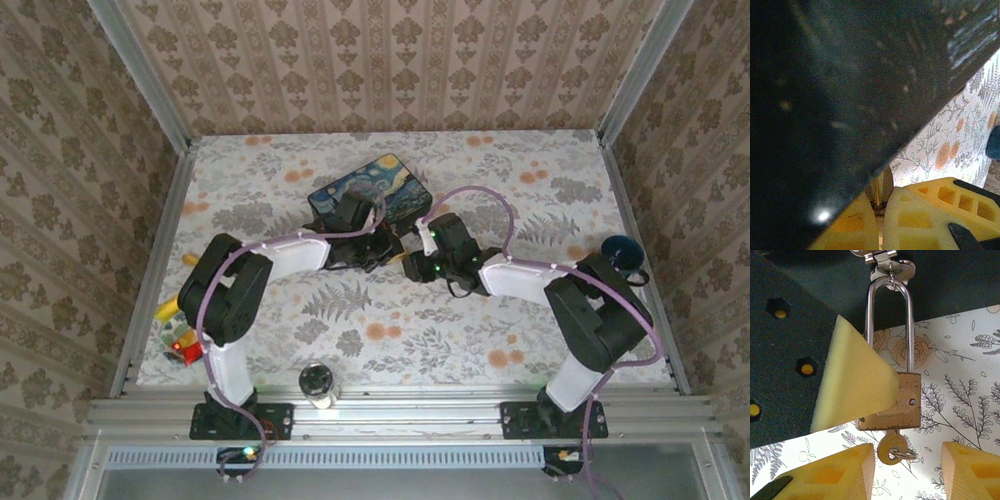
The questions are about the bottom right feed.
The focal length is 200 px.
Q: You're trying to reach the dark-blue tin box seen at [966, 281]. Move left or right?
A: Right!
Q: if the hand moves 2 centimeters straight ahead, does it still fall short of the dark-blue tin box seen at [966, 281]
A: Yes.
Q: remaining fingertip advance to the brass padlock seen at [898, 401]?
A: About 0.9 centimeters along the axis.
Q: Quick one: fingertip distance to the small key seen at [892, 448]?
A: That's about 0.8 centimeters.
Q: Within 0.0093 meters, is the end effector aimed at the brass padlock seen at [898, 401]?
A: No.
